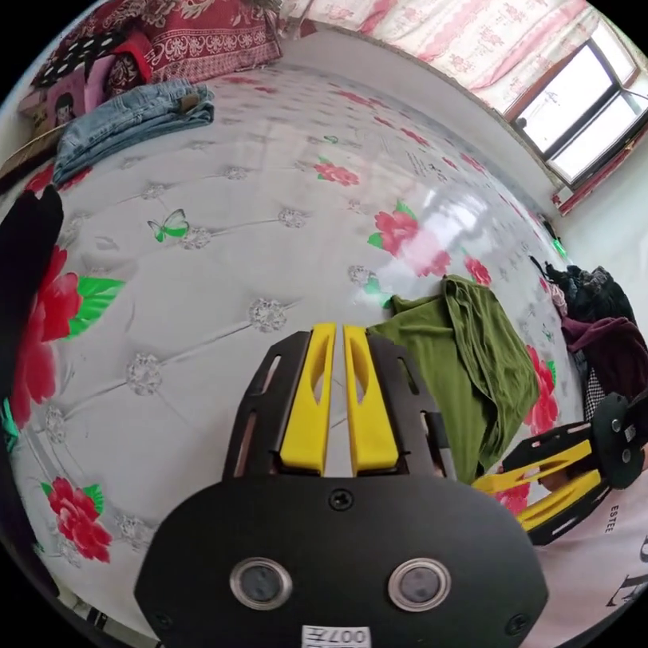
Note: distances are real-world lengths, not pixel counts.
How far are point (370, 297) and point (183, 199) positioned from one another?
274 mm

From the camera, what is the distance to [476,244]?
43.6 centimetres

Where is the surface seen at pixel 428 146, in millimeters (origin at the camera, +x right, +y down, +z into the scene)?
(436, -787, 732)

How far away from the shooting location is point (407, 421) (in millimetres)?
68

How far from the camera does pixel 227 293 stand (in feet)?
0.685

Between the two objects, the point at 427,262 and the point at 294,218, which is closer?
the point at 294,218

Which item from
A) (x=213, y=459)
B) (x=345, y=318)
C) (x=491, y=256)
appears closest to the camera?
(x=213, y=459)

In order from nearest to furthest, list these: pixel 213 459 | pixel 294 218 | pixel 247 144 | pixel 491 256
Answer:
pixel 213 459, pixel 294 218, pixel 247 144, pixel 491 256

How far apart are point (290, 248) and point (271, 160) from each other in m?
0.211

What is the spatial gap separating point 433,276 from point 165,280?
354mm

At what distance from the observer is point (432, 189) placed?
0.487 m

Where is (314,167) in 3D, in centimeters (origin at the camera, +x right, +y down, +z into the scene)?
(-2.2, -28.0, 34.9)

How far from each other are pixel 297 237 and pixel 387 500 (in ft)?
0.891

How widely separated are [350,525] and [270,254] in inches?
9.74

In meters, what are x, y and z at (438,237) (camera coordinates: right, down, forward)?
(0.218, -0.169, 0.378)

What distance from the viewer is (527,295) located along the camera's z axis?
44.4 centimetres

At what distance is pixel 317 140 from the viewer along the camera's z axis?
0.409m

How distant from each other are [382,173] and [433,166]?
0.367m

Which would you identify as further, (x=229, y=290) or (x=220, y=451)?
(x=229, y=290)

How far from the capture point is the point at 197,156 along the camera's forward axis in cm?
27.8

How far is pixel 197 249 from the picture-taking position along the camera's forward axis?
8.53 inches

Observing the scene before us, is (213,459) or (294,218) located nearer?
(213,459)

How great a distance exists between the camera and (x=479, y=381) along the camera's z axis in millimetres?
237
